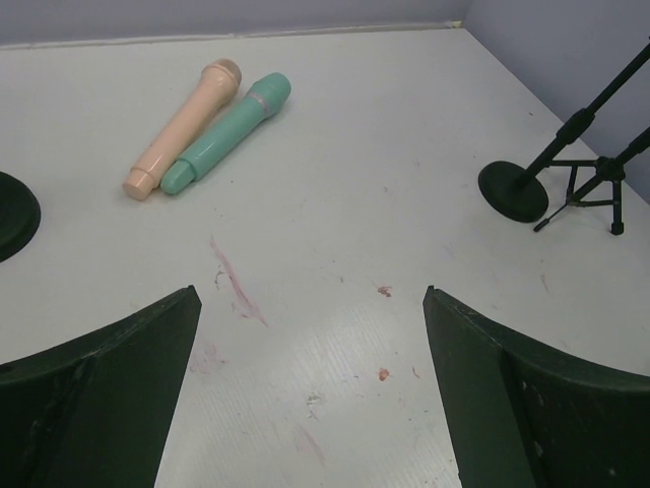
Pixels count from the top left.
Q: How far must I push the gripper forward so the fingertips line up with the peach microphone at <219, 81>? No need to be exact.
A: 39 cm ahead.
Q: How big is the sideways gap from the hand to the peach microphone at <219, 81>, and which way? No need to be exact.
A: 13 cm to the left, more or less.
